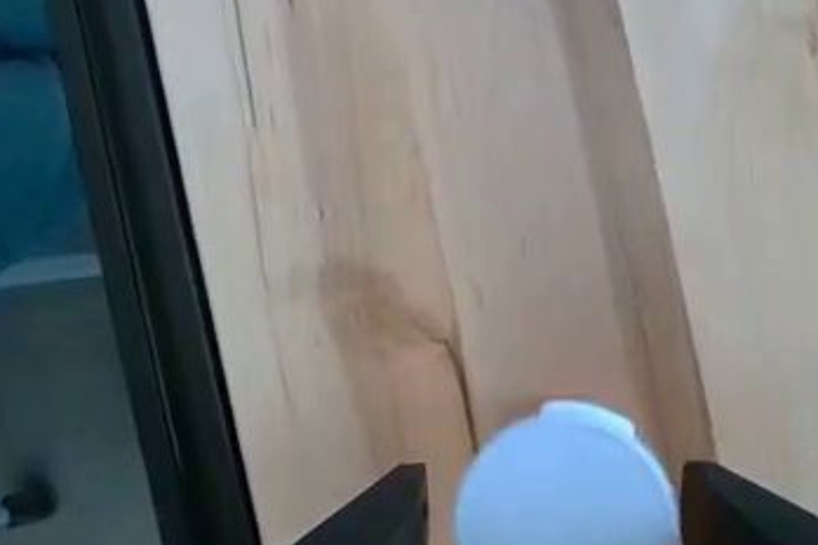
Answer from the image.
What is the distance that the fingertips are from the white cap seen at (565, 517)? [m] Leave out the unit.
0.004
